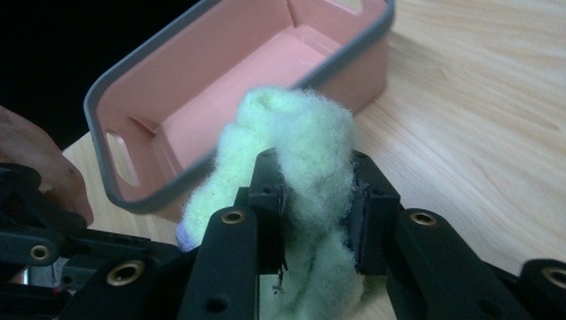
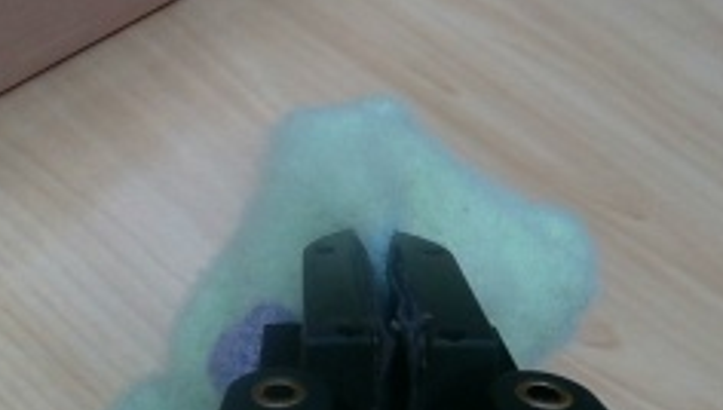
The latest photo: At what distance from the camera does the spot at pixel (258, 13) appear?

Approx. 32.0 centimeters

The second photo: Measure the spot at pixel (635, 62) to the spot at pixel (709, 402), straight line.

Approx. 17.9 centimeters

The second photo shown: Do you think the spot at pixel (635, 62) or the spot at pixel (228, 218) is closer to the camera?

The spot at pixel (228, 218)

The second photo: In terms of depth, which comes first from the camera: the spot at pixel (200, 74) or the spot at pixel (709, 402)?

The spot at pixel (709, 402)

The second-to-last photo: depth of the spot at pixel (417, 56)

Approx. 29.2 centimeters

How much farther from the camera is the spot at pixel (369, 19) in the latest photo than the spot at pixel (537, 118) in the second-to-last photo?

10.9 centimeters

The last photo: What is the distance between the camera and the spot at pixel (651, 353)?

Approx. 25.8 centimeters

